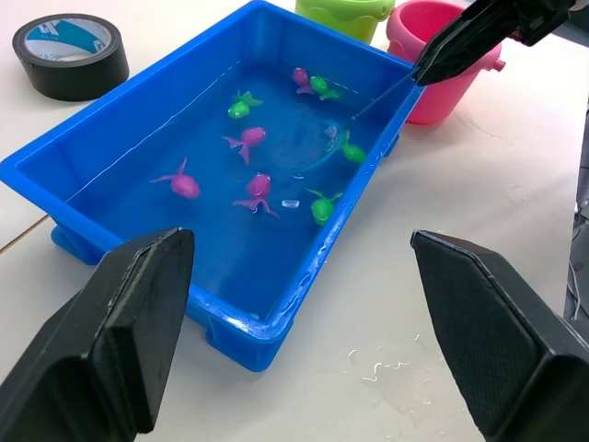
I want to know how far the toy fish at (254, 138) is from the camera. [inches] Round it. 13 in
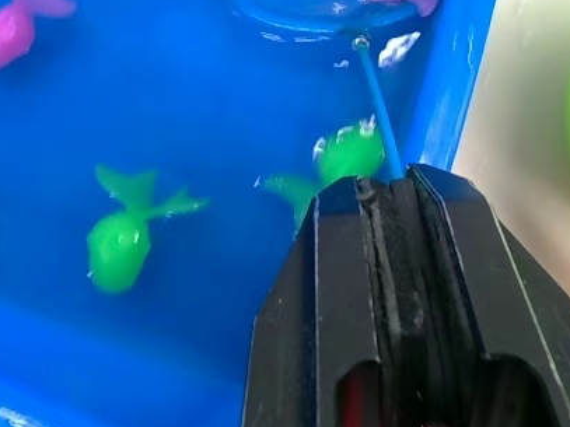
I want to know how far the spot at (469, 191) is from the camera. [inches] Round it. 3 in
